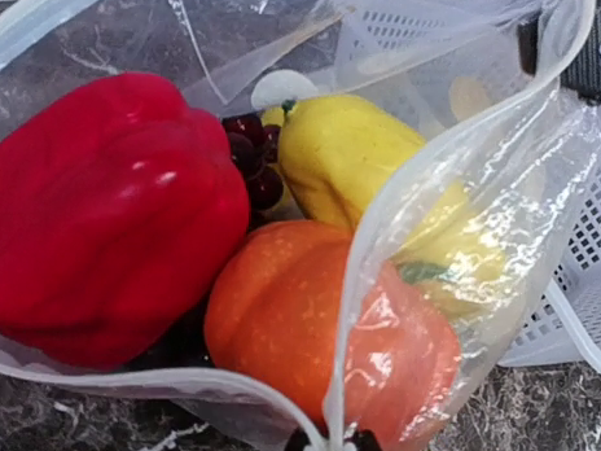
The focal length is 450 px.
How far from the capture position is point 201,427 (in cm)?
21.5

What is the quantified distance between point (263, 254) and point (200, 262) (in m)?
0.019

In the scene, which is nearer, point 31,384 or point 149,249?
point 149,249

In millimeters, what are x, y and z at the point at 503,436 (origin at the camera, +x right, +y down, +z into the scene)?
(147, 156, 279)

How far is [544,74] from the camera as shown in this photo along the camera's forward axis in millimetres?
89

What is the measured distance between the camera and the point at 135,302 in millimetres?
123

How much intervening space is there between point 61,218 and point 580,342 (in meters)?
0.248

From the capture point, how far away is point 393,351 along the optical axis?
10.6cm

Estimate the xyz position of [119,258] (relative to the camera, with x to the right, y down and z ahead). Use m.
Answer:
(-0.047, 0.009, 0.109)

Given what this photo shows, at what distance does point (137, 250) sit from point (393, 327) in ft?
0.222

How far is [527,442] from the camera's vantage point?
0.930 feet

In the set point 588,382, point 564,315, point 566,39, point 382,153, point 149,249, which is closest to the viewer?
point 566,39

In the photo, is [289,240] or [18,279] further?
[289,240]

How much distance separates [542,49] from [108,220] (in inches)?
4.51

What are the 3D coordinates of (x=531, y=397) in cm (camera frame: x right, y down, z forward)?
(18.6, 14.1, 30.9)

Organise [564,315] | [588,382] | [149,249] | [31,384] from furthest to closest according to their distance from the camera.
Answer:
[588,382] > [564,315] > [31,384] > [149,249]

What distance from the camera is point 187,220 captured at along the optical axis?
112 mm

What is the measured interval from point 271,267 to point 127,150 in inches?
1.98

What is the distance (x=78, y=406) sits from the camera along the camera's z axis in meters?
0.194

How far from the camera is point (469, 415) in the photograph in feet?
0.917

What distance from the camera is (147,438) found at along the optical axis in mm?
200

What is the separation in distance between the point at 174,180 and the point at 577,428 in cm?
38.9

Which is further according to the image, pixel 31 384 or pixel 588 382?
pixel 588 382
